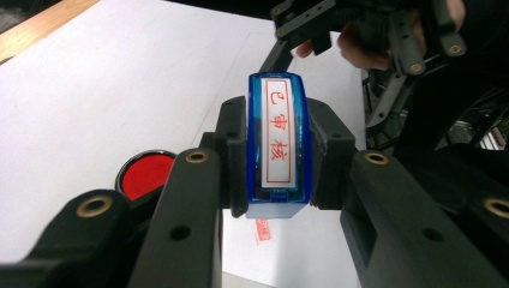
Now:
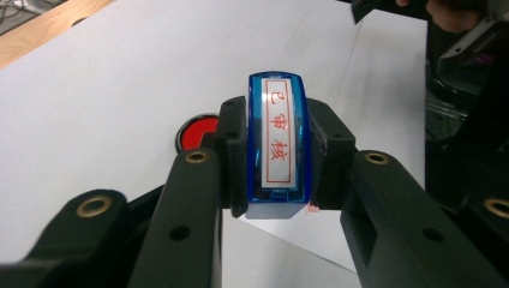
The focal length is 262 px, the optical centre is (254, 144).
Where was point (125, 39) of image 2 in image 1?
[58, 78]
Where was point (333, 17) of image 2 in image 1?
[272, 40]
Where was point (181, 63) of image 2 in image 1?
[121, 99]
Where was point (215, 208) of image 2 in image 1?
on the gripper
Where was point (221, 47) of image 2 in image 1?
[162, 79]
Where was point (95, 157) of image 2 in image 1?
[22, 214]
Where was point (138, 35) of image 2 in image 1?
[73, 73]
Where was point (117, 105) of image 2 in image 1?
[49, 151]
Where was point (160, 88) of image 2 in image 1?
[98, 128]
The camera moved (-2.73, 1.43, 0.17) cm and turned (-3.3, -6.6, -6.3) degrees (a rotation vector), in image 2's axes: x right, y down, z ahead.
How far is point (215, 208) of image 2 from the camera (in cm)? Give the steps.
Same point in image 1: it moves with the camera, so can't triangulate
Depth by eye ≈ 6.0 cm
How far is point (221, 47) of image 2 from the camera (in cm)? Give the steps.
Same point in image 1: (162, 79)
Lens distortion: small
With the camera's turn undone = (162, 79) rotated by (3.3, 6.6, 6.3) degrees = (202, 57)
Disparity in x = 202 - 221 = -19 px
Pixels from centre = 202 - 254 = -52 px
Depth = (focal length * move right - pixels from centre * move ahead) / disparity = (262 * (-2.73) - (-52) * 0.17) / (-19) = (-715.26 - (-8.84)) / (-19) = -706.42 / (-19) = 37.2 cm
